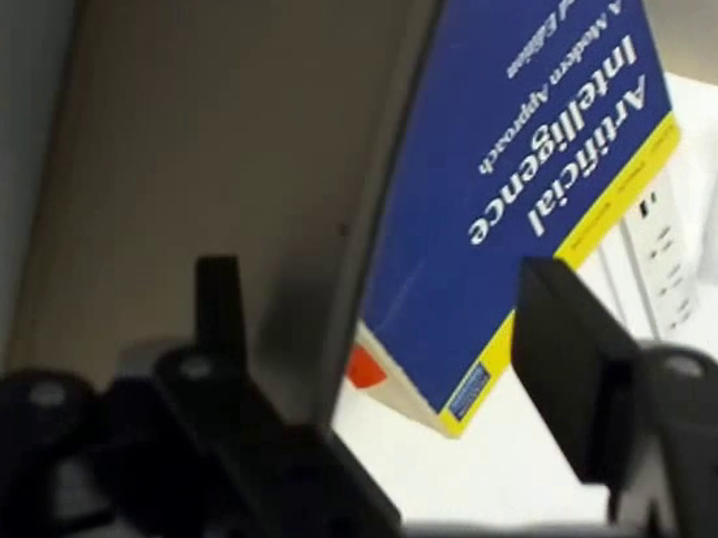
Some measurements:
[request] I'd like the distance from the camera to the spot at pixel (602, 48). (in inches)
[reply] I'd estimate 16.1 in.
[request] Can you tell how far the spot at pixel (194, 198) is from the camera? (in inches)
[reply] The depth is 7.2 in.
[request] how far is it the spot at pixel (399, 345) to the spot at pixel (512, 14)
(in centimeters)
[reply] approx 13.4 cm
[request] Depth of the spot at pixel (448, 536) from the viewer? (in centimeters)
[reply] The camera is 10.1 cm from the spot at pixel (448, 536).
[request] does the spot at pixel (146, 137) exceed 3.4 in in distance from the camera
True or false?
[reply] True
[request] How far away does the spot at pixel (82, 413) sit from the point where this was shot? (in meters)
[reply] About 0.111 m.
